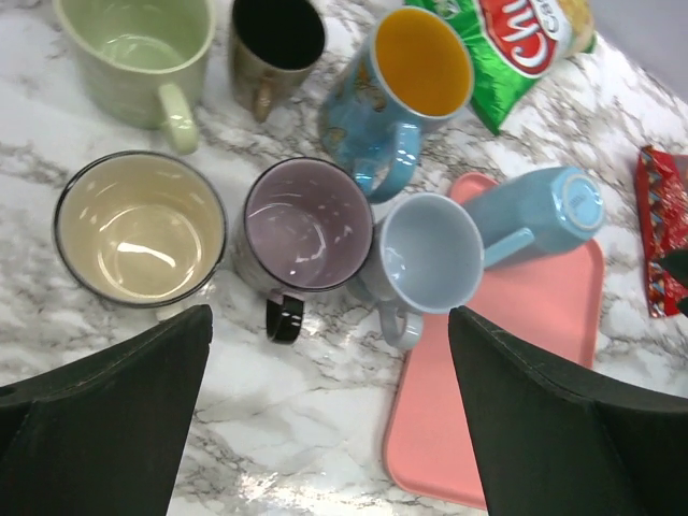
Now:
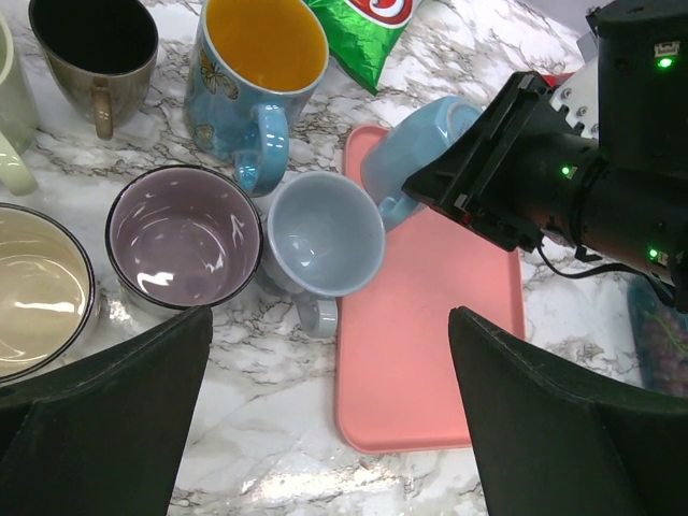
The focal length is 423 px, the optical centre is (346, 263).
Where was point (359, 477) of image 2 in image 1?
[392, 495]
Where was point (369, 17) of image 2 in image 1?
[509, 63]
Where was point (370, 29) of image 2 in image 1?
[507, 74]
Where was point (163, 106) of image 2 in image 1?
[302, 105]
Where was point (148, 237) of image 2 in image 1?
[262, 216]
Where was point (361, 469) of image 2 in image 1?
[397, 487]
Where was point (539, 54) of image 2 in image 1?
[659, 130]
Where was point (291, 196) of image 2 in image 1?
[406, 210]
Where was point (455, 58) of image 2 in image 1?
[573, 117]
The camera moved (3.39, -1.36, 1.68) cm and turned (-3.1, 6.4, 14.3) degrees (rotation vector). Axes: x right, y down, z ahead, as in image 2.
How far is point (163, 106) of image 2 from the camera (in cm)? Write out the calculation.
Match in image 1: (302, 105)
Lens distortion: small
Without the rotation = (302, 105) rotated by (3.1, -6.4, -14.3) degrees = (210, 97)
Disparity in x = 210 - 163 = 47 px
Pixels from centre = 210 - 346 = -136 px
Depth = (focal length * move right - pixels from centre * move ahead) / disparity = (423 * 3.39 - (-136) * 1.68) / 47 = (1433.97 - (-228.48)) / 47 = 1662.45 / 47 = 35.4 cm
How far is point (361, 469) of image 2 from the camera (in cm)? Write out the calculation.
Match in image 1: (397, 487)
Lens distortion: small
Without the rotation = (397, 487) rotated by (3.1, -6.4, -14.3) degrees = (398, 443)
Disparity in x = 398 - 361 = 37 px
Pixels from centre = 398 - 346 = 52 px
Depth = (focal length * move right - pixels from centre * move ahead) / disparity = (423 * 3.39 - 52 * 1.68) / 37 = (1433.97 - 87.36) / 37 = 1346.61 / 37 = 36.4 cm
